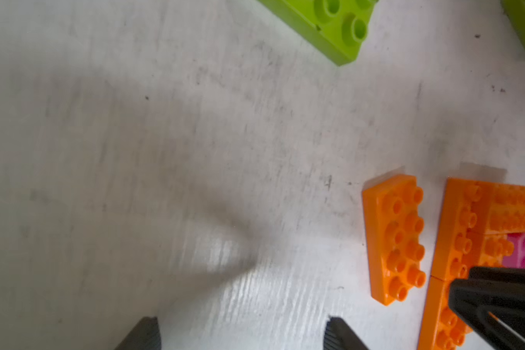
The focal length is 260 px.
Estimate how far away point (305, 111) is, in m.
0.114
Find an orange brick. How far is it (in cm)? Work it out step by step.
Location: (395, 226)
Opposite edges: (391, 177), (401, 301)
Apparent size = sqrt((401 - 391)^2 + (301 - 177)^2) = 124 px
Real size ≈ 6.6 cm
Distance from the camera = focal length * real size / apparent size = 260 * 6.6 / 124 = 13.8 cm
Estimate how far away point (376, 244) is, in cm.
13.8
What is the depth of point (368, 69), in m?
0.126
